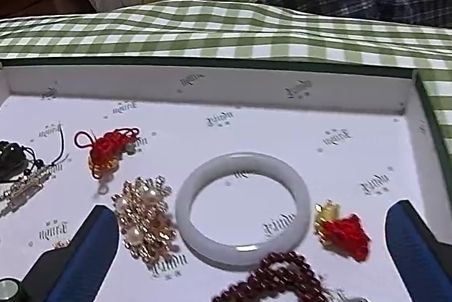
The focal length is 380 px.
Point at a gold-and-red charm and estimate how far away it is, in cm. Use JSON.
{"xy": [340, 234], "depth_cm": 16.9}
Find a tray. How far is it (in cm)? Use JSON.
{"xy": [357, 129], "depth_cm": 23.6}
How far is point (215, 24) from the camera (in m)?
0.378
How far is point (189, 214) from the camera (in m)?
0.188
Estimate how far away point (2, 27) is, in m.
0.466
